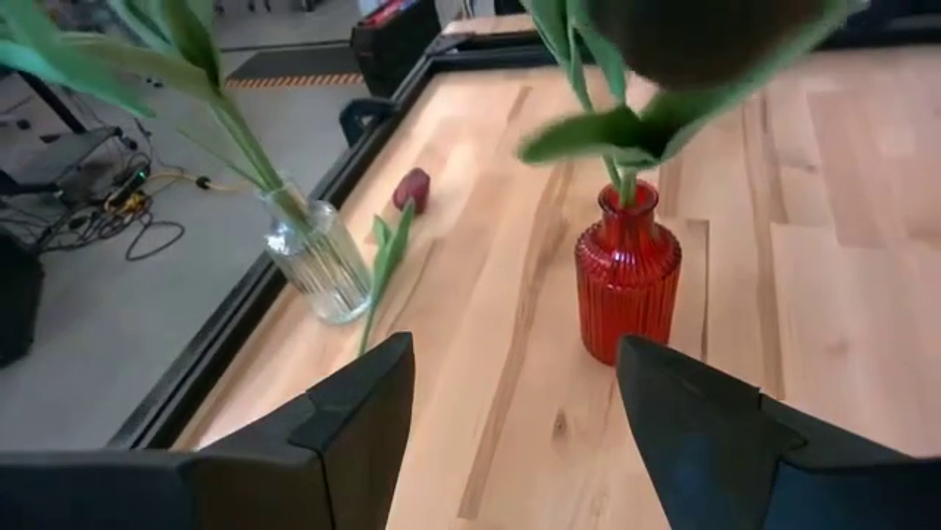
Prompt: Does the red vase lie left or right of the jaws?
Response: right

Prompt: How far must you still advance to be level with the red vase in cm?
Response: 14.5 centimeters

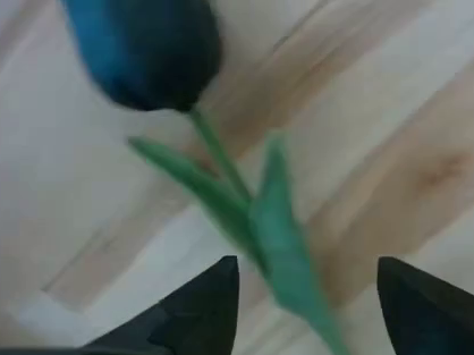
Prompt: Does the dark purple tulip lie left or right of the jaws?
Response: left

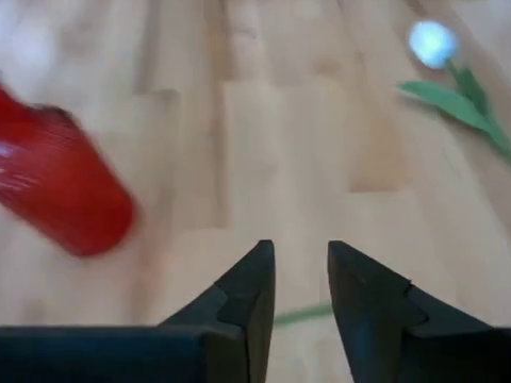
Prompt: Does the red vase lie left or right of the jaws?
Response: left

